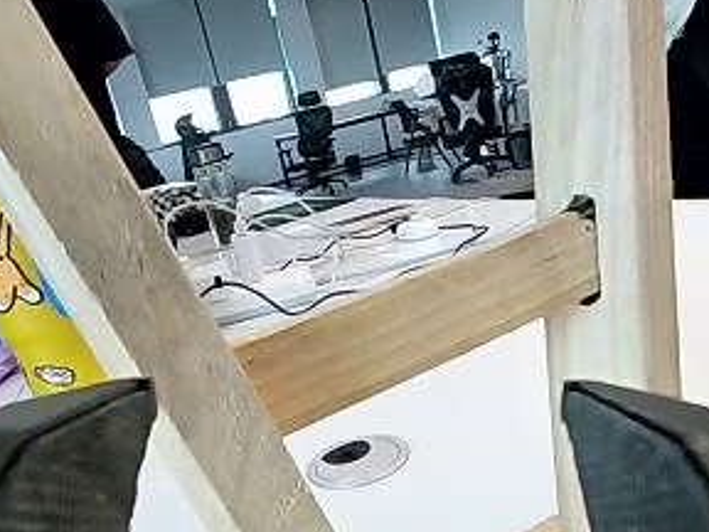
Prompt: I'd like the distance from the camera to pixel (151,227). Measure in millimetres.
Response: 137 millimetres

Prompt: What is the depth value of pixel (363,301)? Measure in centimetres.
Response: 17.5 centimetres

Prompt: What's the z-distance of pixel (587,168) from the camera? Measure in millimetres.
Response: 212 millimetres

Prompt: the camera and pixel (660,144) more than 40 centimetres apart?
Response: no

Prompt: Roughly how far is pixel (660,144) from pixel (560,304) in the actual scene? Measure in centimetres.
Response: 5.1 centimetres

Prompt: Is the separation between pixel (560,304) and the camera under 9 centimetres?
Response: no

